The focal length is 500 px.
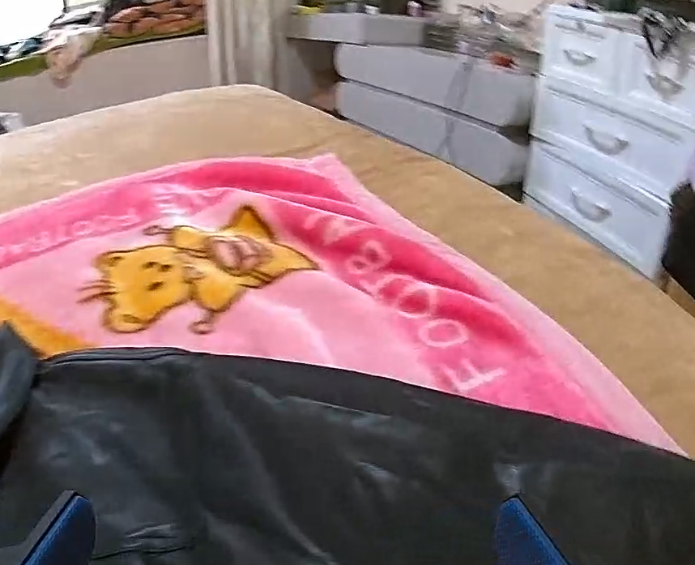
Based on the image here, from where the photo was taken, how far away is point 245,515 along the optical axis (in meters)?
0.198

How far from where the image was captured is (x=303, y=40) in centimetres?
264.4

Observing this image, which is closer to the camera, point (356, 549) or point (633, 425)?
point (356, 549)

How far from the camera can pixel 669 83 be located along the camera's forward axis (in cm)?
93.0

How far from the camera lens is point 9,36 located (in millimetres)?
2323

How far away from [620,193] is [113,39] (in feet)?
8.244

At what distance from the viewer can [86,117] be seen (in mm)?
1330

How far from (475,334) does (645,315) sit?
20.2cm

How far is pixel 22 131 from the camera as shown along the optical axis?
4.271ft

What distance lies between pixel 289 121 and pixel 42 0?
8.862 ft

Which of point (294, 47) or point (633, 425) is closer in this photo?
point (633, 425)

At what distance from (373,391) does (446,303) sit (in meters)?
0.144

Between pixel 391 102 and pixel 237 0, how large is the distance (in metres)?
1.195

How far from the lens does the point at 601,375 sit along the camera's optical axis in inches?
13.60

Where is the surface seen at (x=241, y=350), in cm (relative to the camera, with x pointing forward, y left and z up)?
(36.0, 7.8, -5.0)

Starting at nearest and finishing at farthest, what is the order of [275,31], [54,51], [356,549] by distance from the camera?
[356,549]
[54,51]
[275,31]

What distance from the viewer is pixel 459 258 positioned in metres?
0.454

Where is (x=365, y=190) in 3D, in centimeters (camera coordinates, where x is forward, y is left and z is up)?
(61.7, -2.4, 11.5)

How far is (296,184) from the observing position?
0.615 meters

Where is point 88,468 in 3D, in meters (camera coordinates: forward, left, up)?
(0.240, 0.146, -0.102)

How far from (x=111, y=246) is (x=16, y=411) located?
27.9 cm

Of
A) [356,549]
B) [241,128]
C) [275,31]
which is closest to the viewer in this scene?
[356,549]

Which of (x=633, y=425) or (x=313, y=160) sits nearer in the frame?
(x=633, y=425)
